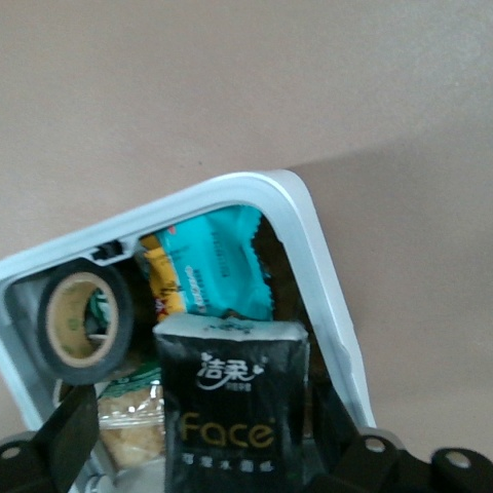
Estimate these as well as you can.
| claw tip to the black packet distance | 2.9 centimetres |
| hand lateral shift for the teal wrapper | Right 0.4 centimetres |
| Vertical direction from the gripper axis to the teal wrapper in wrist view | Up |
